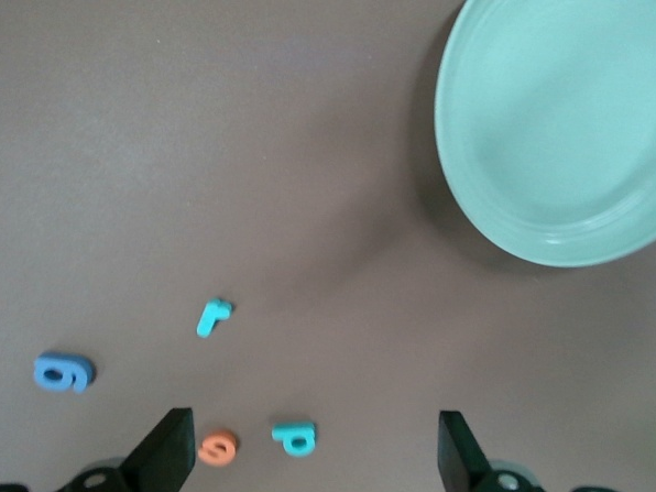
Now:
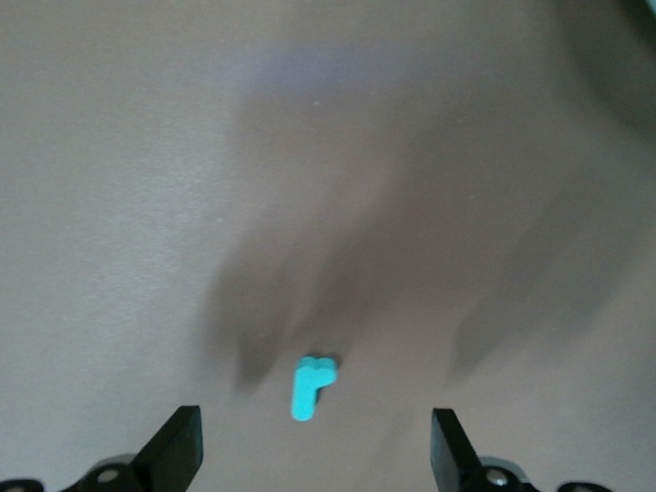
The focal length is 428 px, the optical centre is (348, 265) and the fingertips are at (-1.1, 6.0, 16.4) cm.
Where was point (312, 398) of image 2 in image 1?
[211, 324]
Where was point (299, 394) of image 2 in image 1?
[204, 319]
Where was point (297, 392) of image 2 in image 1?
[203, 318]
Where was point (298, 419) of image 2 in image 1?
[200, 335]
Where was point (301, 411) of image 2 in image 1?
[202, 330]
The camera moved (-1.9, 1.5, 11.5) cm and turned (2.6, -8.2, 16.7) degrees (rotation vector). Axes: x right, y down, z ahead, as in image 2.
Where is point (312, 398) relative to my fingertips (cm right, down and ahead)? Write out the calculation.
Match in image 1: (211, 324)
Lens distortion: small, but there's too little parallax to triangulate reliably
Estimated depth ≈ 17.6 cm
Right of the camera = (x - centre x) · depth / focal length = (312 - 348) · 17.6 / 428 = -1.5 cm
Down from the camera = (y - centre y) · depth / focal length = (398 - 265) · 17.6 / 428 = 5.5 cm
From the fingertips = (right, down, depth) - fingertips = (-1.5, 5.5, 17.6) - (-1.1, 6.0, 16.4) = (-0.4, -0.5, 1.2) cm
Between the fingers? maybe
